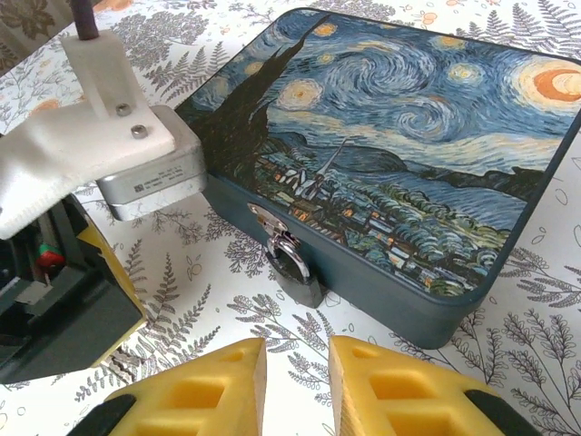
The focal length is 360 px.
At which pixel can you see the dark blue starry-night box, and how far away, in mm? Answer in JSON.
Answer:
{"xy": [435, 136], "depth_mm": 146}

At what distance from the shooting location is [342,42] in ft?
0.633

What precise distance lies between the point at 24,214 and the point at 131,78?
6.0 centimetres

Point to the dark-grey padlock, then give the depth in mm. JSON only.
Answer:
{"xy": [295, 269], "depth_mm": 175}

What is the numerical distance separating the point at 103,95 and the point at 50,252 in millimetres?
59

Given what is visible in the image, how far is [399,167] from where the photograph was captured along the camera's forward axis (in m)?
0.141

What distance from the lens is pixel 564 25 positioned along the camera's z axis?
262 mm

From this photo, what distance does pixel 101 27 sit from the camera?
45.7 cm

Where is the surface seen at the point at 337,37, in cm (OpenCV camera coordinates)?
(2.5, -10.0, 19.6)

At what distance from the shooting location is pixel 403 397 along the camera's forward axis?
2.90 inches

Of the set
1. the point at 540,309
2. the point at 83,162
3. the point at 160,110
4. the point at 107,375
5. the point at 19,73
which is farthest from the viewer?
the point at 19,73

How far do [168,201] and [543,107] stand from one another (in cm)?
15.7

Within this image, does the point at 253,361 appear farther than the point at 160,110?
No

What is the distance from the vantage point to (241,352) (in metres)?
0.081

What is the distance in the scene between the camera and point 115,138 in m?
0.127

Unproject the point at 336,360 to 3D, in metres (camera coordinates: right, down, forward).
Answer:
(0.010, 0.032, 0.079)

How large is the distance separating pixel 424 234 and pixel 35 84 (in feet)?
1.604

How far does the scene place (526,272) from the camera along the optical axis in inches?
7.14

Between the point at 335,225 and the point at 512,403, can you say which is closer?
the point at 335,225
